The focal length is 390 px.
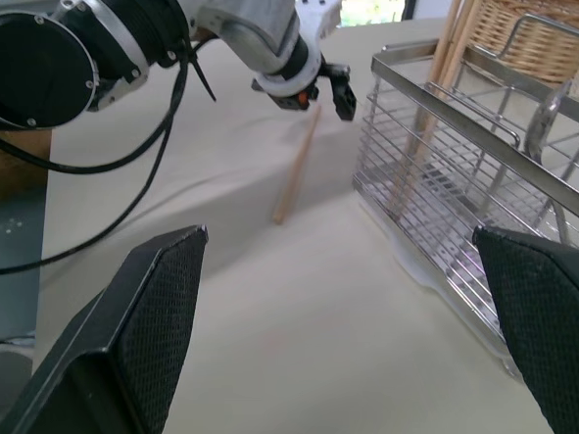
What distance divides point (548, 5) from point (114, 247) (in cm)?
77.4

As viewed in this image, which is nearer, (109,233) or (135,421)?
(135,421)

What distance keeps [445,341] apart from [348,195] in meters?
0.165

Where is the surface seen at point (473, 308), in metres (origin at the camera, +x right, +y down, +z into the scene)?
(0.132, 0.066, 0.279)

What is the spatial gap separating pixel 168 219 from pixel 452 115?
9.65 inches

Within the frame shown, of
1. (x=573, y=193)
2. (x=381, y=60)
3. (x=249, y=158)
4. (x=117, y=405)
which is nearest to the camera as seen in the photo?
(x=117, y=405)

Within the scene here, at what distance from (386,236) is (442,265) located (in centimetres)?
6.1

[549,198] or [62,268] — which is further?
[62,268]

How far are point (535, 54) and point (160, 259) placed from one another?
2.155ft

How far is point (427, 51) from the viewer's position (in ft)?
0.995

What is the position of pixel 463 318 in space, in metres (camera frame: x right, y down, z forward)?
(0.129, 0.075, 0.287)

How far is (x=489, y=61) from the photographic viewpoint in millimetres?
291

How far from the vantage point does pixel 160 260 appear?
7.4 cm

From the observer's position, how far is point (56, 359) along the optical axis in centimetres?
5.5

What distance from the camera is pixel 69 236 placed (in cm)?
32.8

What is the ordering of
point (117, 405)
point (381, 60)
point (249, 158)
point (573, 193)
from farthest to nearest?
point (249, 158)
point (381, 60)
point (573, 193)
point (117, 405)

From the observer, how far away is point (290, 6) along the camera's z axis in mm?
303

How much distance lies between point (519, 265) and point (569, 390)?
25 millimetres

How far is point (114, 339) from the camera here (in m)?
0.057

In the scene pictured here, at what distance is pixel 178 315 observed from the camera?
7.8cm

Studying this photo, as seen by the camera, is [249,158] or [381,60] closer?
[381,60]

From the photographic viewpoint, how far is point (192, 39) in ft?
0.915

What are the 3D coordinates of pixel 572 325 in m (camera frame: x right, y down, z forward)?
(0.049, 0.019, 0.067)
